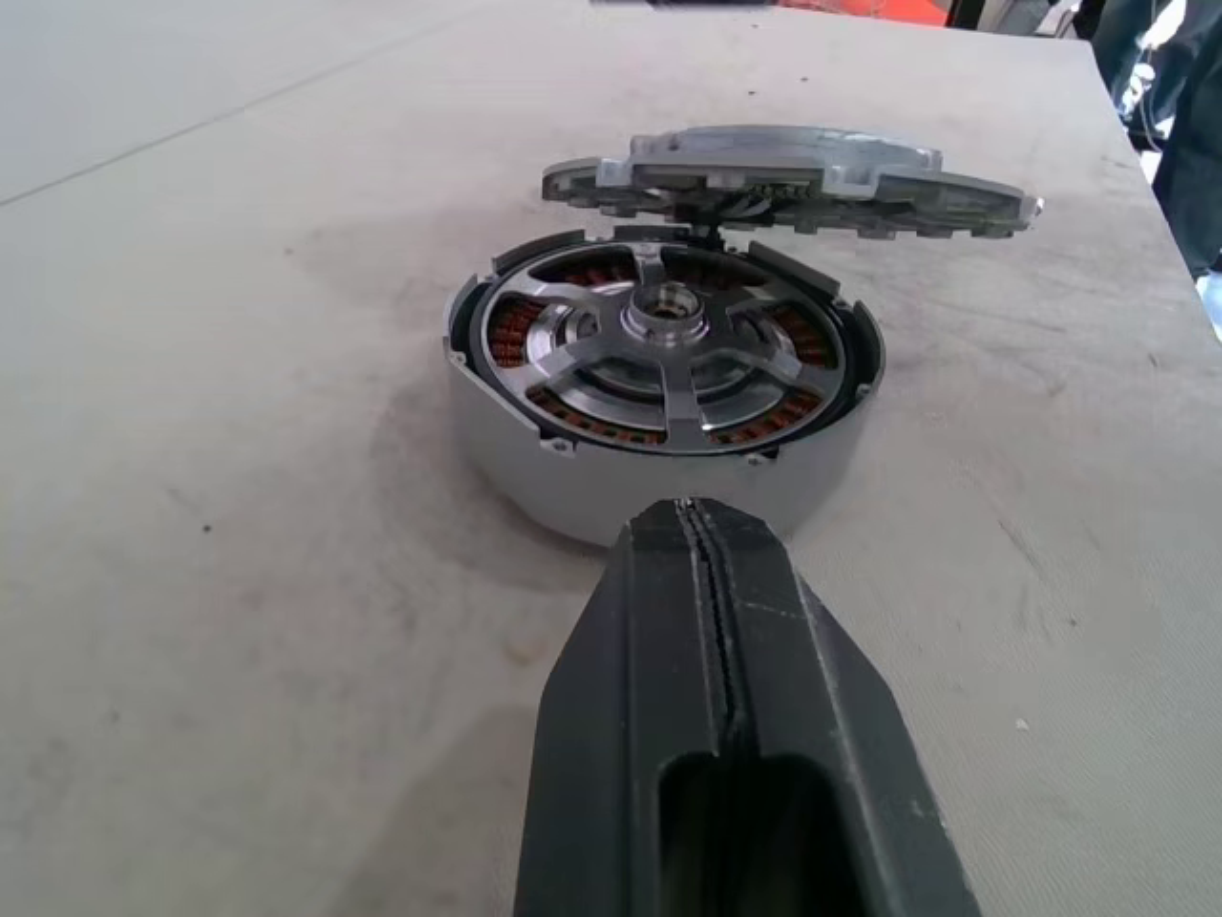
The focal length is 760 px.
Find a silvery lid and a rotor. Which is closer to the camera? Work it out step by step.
Silvery lid: at (793, 176), depth ≈ 14.1 cm
Rotor: at (659, 344), depth ≈ 16.3 cm
Compare the depths: 14.1 < 16.3
Closer: silvery lid
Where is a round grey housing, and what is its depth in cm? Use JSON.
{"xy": [659, 430], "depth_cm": 14.6}
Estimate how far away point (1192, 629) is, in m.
0.146
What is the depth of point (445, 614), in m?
0.142
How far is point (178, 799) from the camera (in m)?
0.114
